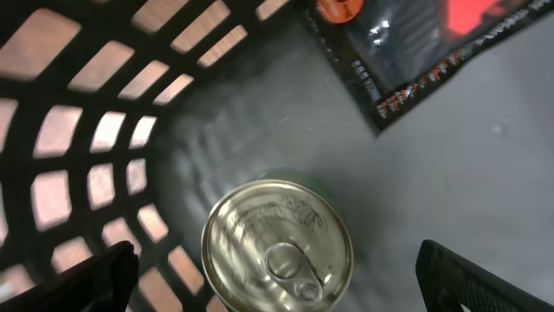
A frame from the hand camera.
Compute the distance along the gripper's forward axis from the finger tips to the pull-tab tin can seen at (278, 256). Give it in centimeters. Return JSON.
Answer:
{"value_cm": 2.8}
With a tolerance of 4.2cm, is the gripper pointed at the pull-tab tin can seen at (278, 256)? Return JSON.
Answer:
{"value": true}
